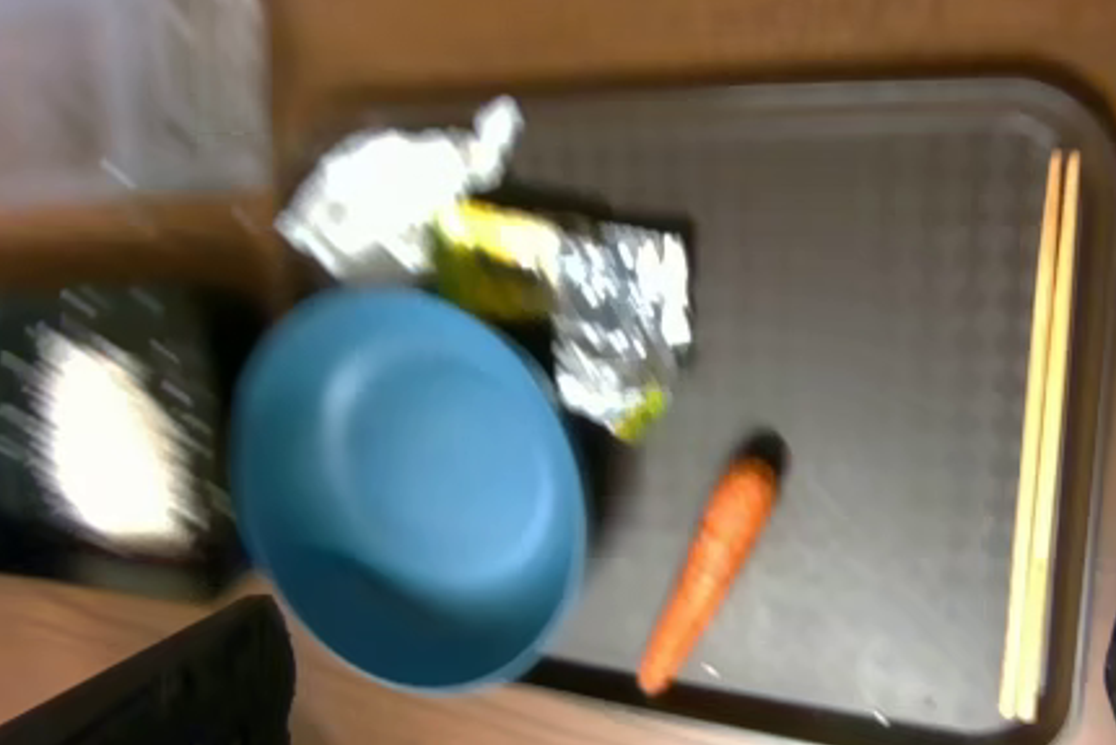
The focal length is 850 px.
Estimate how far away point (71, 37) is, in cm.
49.4
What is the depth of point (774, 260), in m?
0.38
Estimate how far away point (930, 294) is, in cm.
36.0
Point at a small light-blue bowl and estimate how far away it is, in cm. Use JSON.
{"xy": [408, 481], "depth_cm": 46.3}
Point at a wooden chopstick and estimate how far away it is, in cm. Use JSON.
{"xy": [1055, 170], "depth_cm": 33.4}
